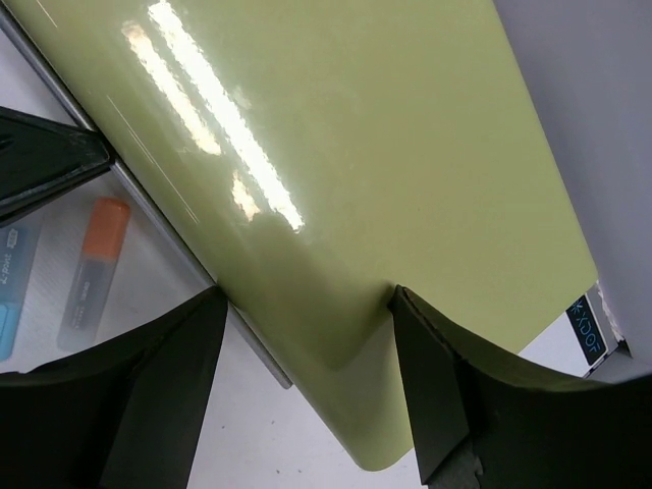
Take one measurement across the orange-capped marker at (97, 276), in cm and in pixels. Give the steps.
Real span ≈ 2.5 cm
Edges: (76, 270), (111, 280)
Span in pixels = sqrt((111 - 76)^2 + (280 - 270)^2) = 36 px
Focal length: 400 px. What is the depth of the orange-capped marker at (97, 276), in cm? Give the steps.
Distance = focal length * real span / span in pixels = 400 * 2.5 / 36 = 27.8 cm
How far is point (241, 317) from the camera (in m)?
0.147
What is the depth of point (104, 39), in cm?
11.0
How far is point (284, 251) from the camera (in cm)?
13.5
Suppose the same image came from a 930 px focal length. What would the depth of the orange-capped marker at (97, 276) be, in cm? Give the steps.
Distance = focal length * real span / span in pixels = 930 * 2.5 / 36 = 64.6 cm
